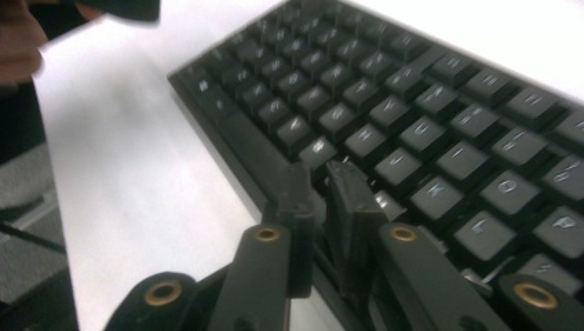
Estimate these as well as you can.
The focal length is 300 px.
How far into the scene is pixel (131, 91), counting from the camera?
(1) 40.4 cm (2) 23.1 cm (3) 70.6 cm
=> 2
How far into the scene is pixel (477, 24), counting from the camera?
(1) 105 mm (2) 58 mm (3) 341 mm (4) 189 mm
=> 4
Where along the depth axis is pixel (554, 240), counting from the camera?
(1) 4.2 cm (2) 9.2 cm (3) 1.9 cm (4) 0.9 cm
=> 2
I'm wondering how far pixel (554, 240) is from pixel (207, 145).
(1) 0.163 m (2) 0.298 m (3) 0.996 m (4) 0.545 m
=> 1
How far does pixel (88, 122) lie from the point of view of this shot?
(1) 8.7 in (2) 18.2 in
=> 1
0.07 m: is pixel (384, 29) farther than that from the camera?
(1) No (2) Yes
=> 2
